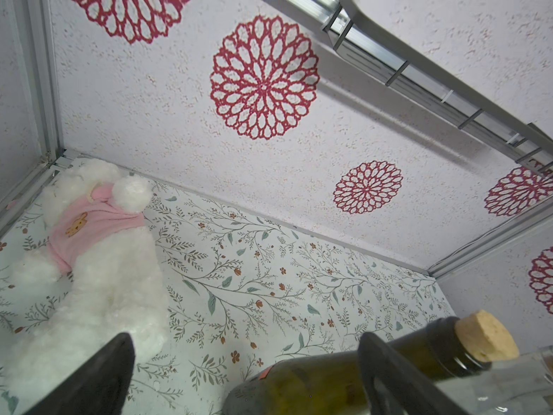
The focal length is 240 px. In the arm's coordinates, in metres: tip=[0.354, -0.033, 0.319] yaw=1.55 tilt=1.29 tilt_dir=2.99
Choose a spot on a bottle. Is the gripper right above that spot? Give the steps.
Bottle: at (309, 389)
Where the gripper would land: below the image
Error right in the image ≈ 0.106 m
Error up in the image ≈ 0.010 m
Image right, in the arm's axes = (cos(yaw), sin(yaw)) = (cos(1.55), sin(1.55)) = (0.021, 1.000)
Image up, in the arm's axes = (-sin(yaw), cos(yaw)) = (-1.000, 0.021)
Move = error right × image right + error up × image up = 0.106 × (0.021, 1.000) + 0.010 × (-1.000, 0.021) = (-0.008, 0.106) m
Goal = tip + move = (0.354, -0.033) + (-0.008, 0.106) = (0.346, 0.073) m
Distance to move = √((-0.008)² + 0.106²) = 0.106 m
Lined up (within 0.02 m)? 0.106 ≥ 0.02, so no
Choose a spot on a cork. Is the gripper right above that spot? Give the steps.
Cork: at (483, 334)
Where the gripper would land: below the image
Error right in the image ≈ 0.119 m
Error up in the image ≈ 0.010 m
Image right, in the arm's axes = (cos(yaw), sin(yaw)) = (cos(1.55), sin(1.55)) = (0.021, 1.000)
Image up, in the arm's axes = (-sin(yaw), cos(yaw)) = (-1.000, 0.021)
Move = error right × image right + error up × image up = 0.119 × (0.021, 1.000) + 0.010 × (-1.000, 0.021) = (-0.008, 0.119) m
Goal = tip + move = (0.354, -0.033) + (-0.008, 0.119) = (0.346, 0.086) m
Distance to move = √((-0.008)² + 0.119²) = 0.119 m
Lined up (within 0.02 m)? 0.119 ≥ 0.02, so no
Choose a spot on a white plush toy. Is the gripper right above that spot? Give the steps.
White plush toy: at (101, 242)
Where the gripper would land: below the image
Error right in the image ≈ -0.120 m
Error up in the image ≈ 0.164 m
Image right, in the arm's axes = (cos(yaw), sin(yaw)) = (cos(1.55), sin(1.55)) = (0.021, 1.000)
Image up, in the arm's axes = (-sin(yaw), cos(yaw)) = (-1.000, 0.021)
Move = error right × image right + error up × image up = -0.120 × (0.021, 1.000) + 0.164 × (-1.000, 0.021) = (-0.167, -0.117) m
Goal = tip + move = (0.354, -0.033) + (-0.167, -0.117) = (0.187, -0.150) m
Distance to move = √((-0.167)² + (-0.117)²) = 0.204 m
Lined up (within 0.02 m)? 0.204 ≥ 0.02, so no
